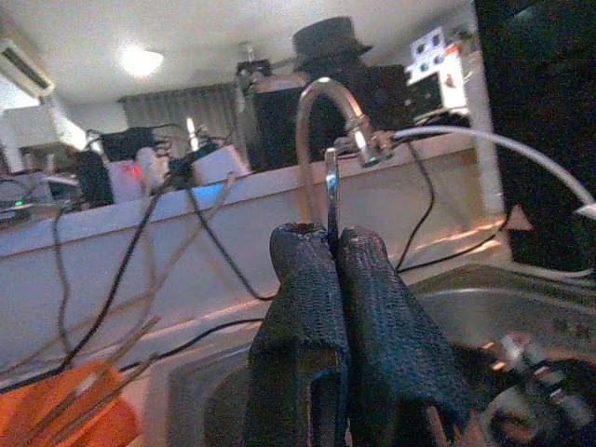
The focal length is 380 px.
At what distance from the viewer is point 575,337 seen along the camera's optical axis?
0.450m

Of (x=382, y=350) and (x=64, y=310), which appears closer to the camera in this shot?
(x=382, y=350)

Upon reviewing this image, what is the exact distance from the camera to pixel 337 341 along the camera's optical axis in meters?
0.061

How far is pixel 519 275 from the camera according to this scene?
58.0 centimetres

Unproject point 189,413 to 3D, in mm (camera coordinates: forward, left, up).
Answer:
(412, 123, -209)

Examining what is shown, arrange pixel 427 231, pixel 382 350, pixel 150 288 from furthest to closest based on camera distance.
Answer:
1. pixel 427 231
2. pixel 150 288
3. pixel 382 350

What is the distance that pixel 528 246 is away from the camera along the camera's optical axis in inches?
22.28

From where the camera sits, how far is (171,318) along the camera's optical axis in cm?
55.5

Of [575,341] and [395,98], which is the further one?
[395,98]

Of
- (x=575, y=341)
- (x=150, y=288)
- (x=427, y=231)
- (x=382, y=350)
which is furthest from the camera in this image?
(x=427, y=231)

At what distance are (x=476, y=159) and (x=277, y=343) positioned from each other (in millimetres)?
717

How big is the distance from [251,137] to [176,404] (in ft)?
1.527

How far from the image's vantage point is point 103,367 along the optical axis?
0.408 meters

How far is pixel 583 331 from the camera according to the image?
0.445 m

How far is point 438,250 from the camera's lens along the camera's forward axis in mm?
669

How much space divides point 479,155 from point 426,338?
25.22 inches

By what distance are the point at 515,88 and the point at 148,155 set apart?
0.525 meters

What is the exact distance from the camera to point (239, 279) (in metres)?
0.583

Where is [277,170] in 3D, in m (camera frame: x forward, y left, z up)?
(0.576, 0.037, 0.082)

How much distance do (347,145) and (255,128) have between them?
30.2cm

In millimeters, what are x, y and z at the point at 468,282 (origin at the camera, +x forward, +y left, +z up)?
(610, -274, -95)

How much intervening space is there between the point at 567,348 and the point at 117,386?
20.57 inches
